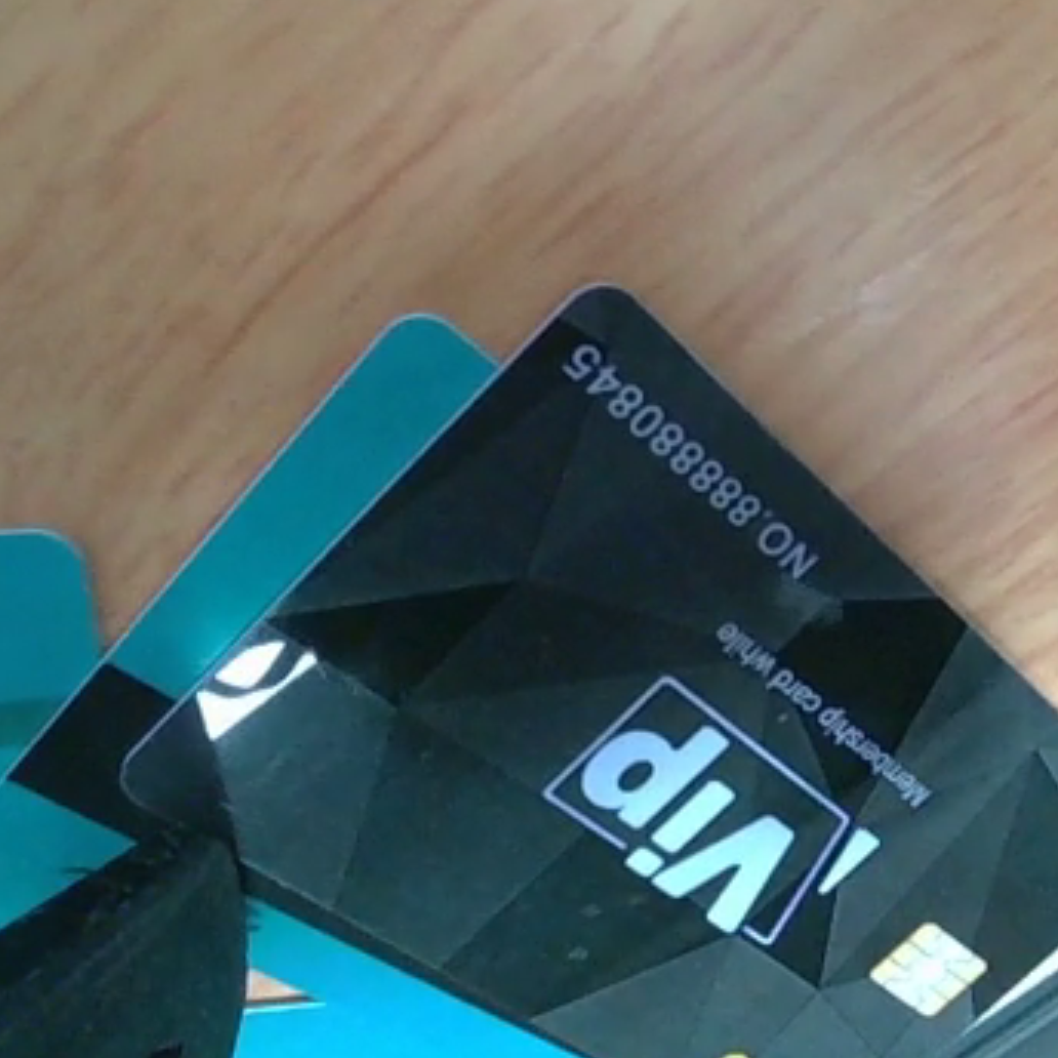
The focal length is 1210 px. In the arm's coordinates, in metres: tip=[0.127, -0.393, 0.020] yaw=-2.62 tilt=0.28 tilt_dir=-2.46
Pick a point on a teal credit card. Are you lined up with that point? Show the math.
Teal credit card: at (59, 810)
Spot straight below the gripper: (639, 825)
Error right in the picture ≈ -0.045 m
Error up in the picture ≈ 0.010 m
Picture right, in the arm's axes = (cos(yaw), sin(yaw)) = (cos(-2.62), sin(-2.62)) = (-0.867, -0.498)
Picture up, in the arm's axes = (-sin(yaw), cos(yaw)) = (0.498, -0.867)
Move = error right · picture right + error up · picture up = -0.045 · (-0.867, -0.498) + 0.010 · (0.498, -0.867) = (0.044, 0.014) m
Goal = tip + move = (0.127, -0.393) + (0.044, 0.014) = (0.171, -0.379) m
Distance to move = √(0.044² + 0.014²) = 0.046 m
Lined up (within 0.02 m)? 0.046 ≥ 0.02, so no
